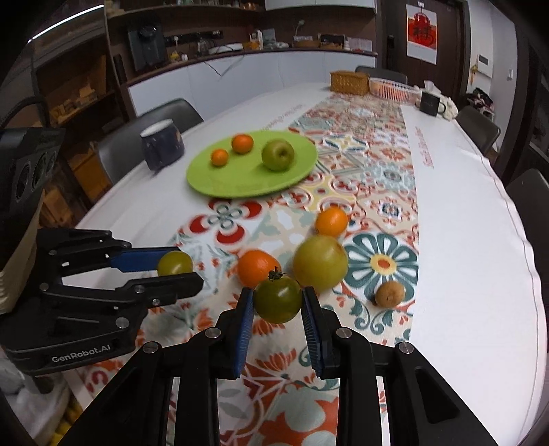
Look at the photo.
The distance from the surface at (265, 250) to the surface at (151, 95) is 1059 mm.
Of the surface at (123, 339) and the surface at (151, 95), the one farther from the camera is the surface at (151, 95).
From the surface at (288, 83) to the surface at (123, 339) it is 2255 mm.
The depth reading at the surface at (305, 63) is 1471 mm.
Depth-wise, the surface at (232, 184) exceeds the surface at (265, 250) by 75 mm.
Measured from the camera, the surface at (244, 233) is 244 mm away.
